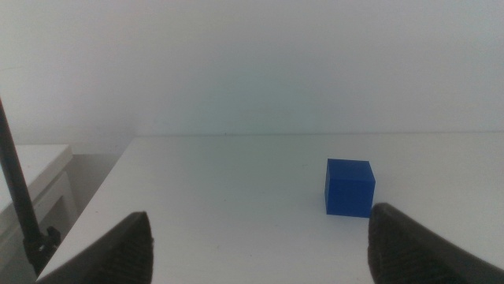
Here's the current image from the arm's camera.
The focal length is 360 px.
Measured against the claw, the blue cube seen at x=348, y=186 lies right.
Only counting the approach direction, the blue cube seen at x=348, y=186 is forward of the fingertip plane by 10in.
